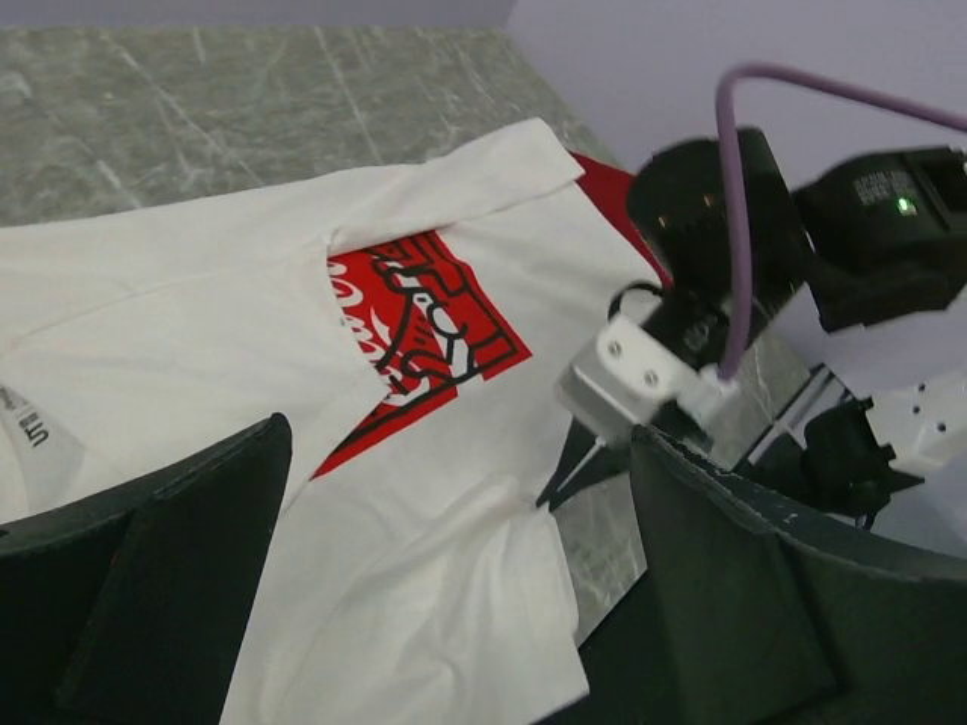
From the end effector fingertips to the cloth seen at (414, 603) it is 29.7 cm.
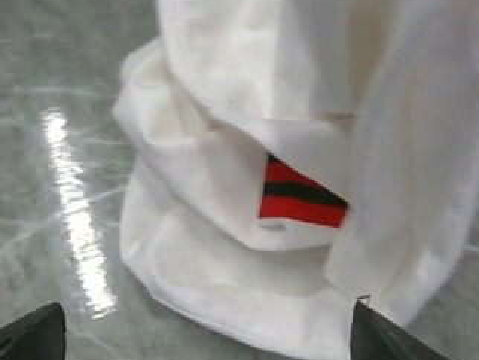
From the end effector fingertips to the cloth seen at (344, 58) it is 9.9 cm.
